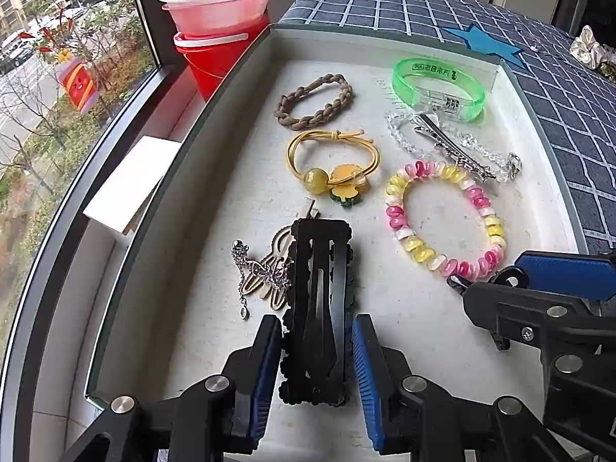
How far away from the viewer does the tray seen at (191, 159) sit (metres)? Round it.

About 0.15 m from the camera.

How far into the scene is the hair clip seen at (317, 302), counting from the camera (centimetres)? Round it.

I'd estimate 13 cm.

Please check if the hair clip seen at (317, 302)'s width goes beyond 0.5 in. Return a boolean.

True

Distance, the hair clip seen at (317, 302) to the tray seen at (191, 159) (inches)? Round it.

I get 4 in.

